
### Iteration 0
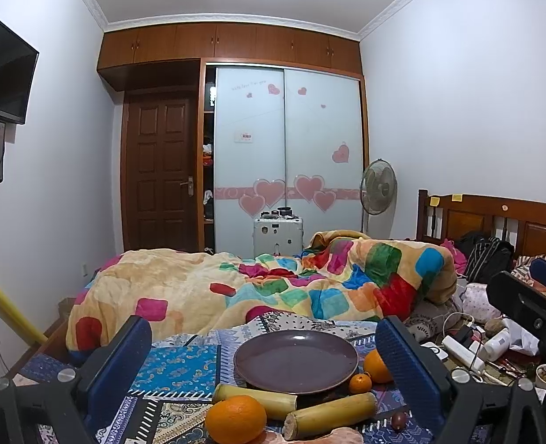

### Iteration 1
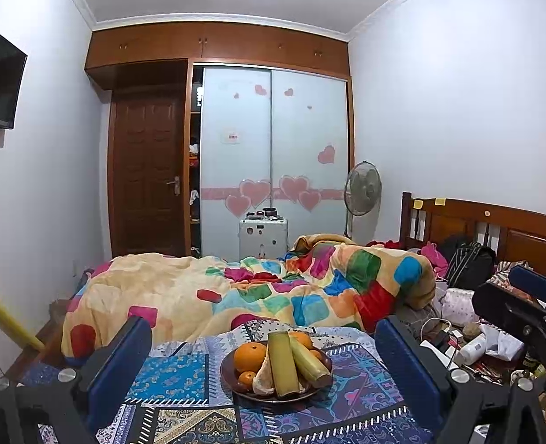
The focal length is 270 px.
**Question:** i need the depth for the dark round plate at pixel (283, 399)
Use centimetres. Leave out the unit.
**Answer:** 34.3

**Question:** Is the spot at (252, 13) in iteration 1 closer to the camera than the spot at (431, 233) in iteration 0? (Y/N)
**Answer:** N

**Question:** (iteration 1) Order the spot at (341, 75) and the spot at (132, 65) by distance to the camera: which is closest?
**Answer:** spot at (132, 65)

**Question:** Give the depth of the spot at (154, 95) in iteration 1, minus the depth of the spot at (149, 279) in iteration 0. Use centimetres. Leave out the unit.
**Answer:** 170.4

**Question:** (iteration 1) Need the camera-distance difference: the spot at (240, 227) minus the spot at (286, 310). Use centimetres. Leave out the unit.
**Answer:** 120.7

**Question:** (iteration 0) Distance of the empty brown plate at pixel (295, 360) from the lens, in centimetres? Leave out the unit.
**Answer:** 39.8

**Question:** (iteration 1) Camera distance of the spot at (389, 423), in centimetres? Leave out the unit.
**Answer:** 27.8

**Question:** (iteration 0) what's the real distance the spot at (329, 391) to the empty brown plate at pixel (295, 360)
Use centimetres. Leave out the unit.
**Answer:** 10.2

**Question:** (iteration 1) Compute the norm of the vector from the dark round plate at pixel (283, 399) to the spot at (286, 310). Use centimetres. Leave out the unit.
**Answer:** 43.3

